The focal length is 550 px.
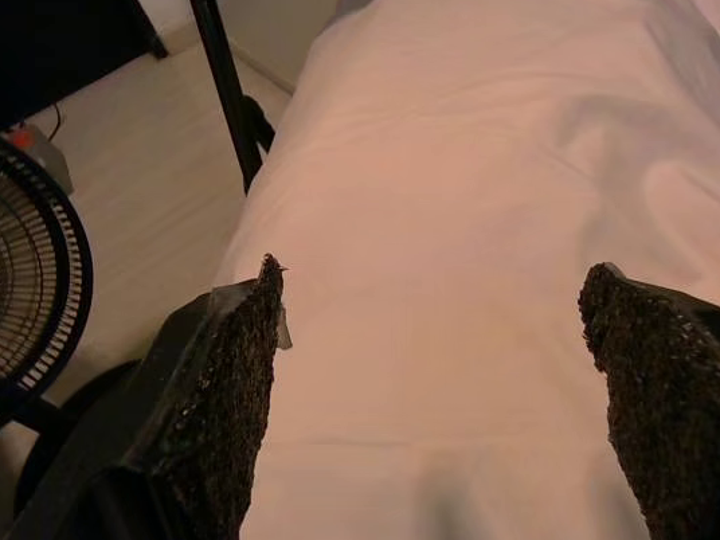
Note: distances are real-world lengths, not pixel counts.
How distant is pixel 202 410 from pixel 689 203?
0.777ft

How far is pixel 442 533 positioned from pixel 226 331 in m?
0.14

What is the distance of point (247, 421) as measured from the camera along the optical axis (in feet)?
0.29

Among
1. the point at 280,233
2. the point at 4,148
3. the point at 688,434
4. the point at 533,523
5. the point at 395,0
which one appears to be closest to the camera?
the point at 688,434

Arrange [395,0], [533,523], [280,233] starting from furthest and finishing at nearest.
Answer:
[395,0] → [280,233] → [533,523]

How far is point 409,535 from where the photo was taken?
0.19 meters

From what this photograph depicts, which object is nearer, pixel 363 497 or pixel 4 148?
pixel 363 497

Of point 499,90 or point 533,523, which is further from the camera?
point 499,90

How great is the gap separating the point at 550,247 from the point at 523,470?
88 mm

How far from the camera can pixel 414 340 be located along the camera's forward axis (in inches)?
8.29

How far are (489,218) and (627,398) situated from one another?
14.8 centimetres

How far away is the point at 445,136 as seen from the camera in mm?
273

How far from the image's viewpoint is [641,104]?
261mm

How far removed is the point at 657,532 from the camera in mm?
80

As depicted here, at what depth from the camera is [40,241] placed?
585 millimetres

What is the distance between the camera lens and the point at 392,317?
218 millimetres

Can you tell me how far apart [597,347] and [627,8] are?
0.29m

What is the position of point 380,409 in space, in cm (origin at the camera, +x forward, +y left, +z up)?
(20.3, -0.8, -5.1)

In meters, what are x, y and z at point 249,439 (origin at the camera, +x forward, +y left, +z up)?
(0.089, 0.018, -0.027)

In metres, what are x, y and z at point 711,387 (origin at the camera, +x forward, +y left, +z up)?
(0.068, -0.045, -0.015)

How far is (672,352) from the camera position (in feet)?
0.25

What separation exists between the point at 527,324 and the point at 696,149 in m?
0.13
